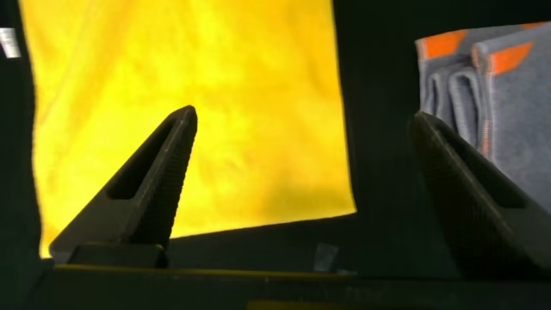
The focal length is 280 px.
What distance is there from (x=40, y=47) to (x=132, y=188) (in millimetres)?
246

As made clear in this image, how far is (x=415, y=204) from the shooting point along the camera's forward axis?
0.273 meters

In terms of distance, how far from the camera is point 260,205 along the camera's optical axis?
25.6 centimetres

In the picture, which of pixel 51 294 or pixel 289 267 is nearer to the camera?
pixel 51 294

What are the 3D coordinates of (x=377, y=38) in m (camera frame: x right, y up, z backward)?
(0.105, 0.113, -0.271)

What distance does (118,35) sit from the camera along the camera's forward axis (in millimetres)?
247

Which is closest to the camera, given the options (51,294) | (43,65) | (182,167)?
(51,294)

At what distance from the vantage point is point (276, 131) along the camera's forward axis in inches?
10.21

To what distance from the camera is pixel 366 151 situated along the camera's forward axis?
0.269 metres

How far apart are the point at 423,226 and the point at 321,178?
0.115 meters

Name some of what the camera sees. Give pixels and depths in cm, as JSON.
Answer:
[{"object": "yellow towel", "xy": [190, 95], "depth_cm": 25.3}, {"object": "grey towel", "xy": [495, 95], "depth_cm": 26.6}]

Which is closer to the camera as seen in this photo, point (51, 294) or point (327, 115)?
point (51, 294)

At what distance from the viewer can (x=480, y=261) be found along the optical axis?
8.1 cm

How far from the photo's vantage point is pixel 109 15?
0.806ft

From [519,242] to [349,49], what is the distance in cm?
23.5

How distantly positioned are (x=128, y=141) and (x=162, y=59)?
0.262ft

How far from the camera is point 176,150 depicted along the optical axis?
0.102 metres

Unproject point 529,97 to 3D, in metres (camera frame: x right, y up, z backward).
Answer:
(0.254, 0.055, -0.271)
